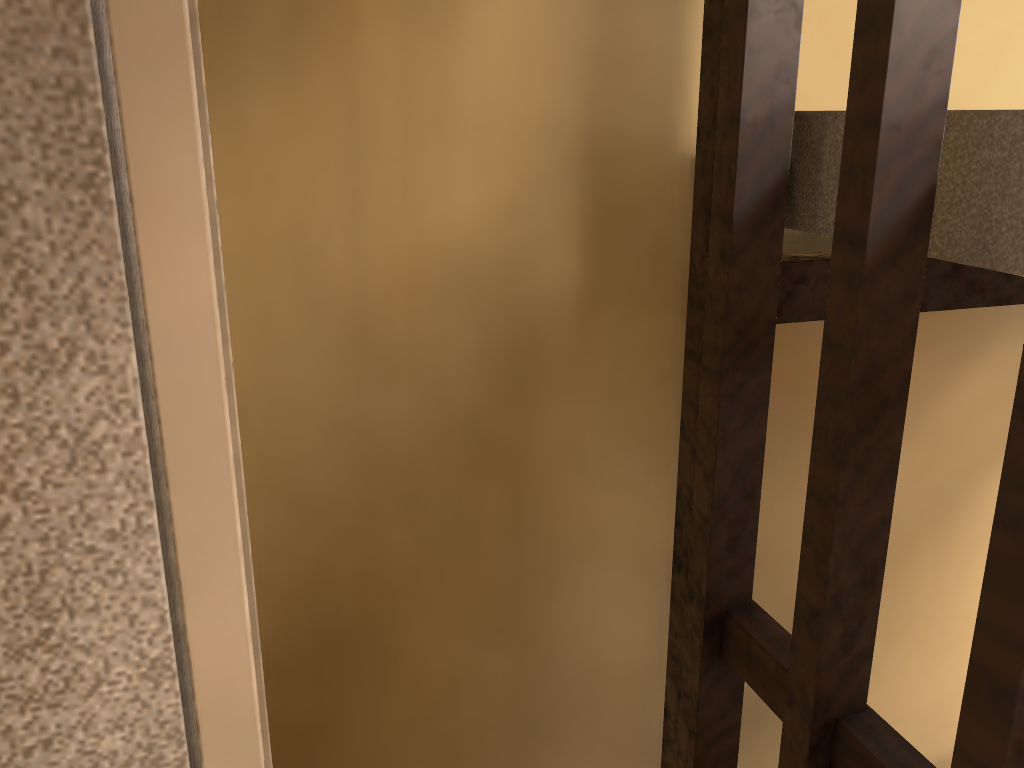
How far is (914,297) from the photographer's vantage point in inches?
32.20

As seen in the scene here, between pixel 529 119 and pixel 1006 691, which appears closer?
pixel 1006 691

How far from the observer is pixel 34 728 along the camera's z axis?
41.1cm

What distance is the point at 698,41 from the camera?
113.5 centimetres

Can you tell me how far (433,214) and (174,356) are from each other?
739mm

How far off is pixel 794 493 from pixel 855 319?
63.9cm

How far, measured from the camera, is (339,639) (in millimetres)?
1221

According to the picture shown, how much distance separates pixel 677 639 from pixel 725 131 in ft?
2.343

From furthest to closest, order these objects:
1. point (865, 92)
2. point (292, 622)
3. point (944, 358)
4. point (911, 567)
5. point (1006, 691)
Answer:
point (911, 567)
point (944, 358)
point (292, 622)
point (865, 92)
point (1006, 691)

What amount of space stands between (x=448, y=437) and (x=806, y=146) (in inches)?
22.68

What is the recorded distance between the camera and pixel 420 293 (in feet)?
3.668

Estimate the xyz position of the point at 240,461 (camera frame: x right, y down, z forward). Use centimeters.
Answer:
(-21.3, 6.1, 69.3)

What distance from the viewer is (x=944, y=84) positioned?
764 mm

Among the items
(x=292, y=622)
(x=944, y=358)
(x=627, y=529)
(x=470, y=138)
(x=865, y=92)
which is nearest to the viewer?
(x=865, y=92)

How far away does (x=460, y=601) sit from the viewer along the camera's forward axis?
1262 millimetres

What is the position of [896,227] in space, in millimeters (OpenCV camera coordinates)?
(344, -140, 790)

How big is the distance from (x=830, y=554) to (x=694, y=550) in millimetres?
289

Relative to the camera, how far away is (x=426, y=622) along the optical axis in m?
1.255

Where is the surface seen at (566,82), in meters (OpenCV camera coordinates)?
(0.068, -0.375, 1.099)

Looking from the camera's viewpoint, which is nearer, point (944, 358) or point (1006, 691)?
point (1006, 691)

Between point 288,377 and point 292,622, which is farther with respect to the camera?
point 292,622

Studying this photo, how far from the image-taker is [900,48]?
0.741 m

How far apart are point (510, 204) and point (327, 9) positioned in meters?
0.310
